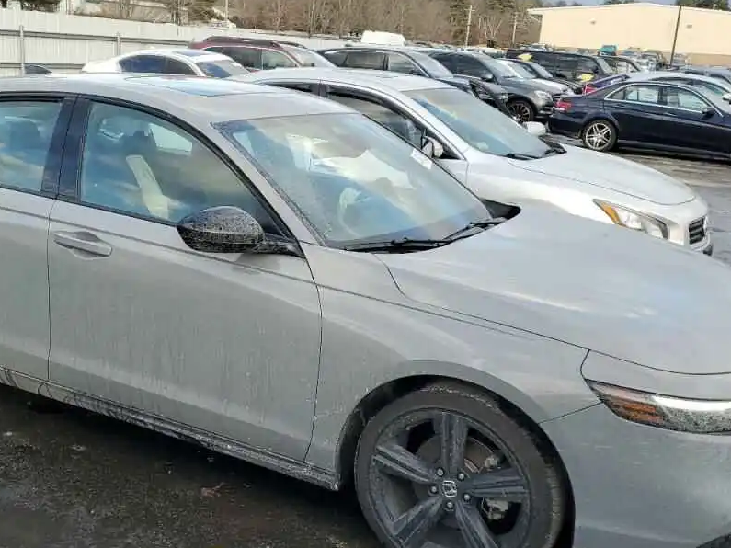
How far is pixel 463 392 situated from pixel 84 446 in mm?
2022

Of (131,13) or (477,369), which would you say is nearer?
(477,369)

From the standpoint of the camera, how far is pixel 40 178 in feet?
13.3

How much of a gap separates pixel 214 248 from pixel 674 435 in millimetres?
1719

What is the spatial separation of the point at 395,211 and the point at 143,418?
1394 mm

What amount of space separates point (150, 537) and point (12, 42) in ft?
74.9

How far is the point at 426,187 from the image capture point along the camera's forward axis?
14.4 feet

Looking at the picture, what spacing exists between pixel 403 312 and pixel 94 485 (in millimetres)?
1633

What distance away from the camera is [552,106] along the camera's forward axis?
899 inches

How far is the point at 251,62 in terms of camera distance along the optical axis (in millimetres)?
19242

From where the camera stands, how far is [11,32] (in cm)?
2325

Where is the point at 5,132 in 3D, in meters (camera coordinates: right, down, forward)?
(-1.66, -0.66, 4.23)

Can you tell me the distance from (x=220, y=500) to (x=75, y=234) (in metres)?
1.29

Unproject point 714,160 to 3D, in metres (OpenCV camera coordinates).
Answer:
(7.06, -2.28, 19.74)

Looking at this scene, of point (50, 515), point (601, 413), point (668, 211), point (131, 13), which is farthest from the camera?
point (131, 13)

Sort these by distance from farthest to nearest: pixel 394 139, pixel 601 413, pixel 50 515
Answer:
pixel 394 139 → pixel 50 515 → pixel 601 413

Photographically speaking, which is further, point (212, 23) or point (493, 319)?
point (212, 23)

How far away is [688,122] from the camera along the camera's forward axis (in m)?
19.2

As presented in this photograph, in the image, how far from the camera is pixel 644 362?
303 centimetres

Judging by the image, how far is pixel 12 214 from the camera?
4.02 metres

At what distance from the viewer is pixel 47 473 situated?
3972 millimetres

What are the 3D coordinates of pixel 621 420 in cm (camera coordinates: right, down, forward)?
(80, 47, 299)
